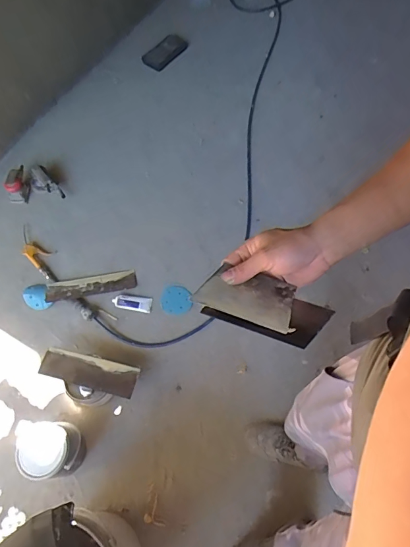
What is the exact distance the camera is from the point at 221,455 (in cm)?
124.7

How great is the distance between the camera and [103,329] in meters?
1.399

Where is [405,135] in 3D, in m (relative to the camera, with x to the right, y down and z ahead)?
(1.023, -0.706, 2.020)

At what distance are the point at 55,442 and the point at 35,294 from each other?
0.545 metres

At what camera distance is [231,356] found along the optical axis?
1363 millimetres

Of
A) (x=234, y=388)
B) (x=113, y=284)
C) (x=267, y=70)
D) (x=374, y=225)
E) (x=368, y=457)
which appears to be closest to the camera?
(x=368, y=457)

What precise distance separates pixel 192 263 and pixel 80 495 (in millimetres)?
881

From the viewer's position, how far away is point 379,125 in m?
2.032

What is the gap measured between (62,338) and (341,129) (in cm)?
162.0

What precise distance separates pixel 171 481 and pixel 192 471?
70 millimetres

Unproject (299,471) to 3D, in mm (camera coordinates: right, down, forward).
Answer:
(290, 607, 1209)

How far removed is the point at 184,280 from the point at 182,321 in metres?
0.183

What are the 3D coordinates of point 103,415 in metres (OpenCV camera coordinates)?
(-0.332, 0.466, 1.296)

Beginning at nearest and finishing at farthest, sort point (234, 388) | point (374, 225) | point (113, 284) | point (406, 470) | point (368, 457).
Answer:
point (406, 470) < point (368, 457) < point (374, 225) < point (234, 388) < point (113, 284)

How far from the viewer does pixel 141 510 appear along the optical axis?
1168 mm

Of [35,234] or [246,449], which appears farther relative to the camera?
[35,234]

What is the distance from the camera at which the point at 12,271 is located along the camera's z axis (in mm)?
1549

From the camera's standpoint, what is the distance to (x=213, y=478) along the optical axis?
3.990 feet

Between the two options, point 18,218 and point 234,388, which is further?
point 18,218

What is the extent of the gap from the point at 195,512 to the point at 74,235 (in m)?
1.138

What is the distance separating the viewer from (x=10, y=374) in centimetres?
133.4

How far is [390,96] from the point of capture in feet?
6.783

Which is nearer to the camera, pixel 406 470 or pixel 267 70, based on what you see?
pixel 406 470
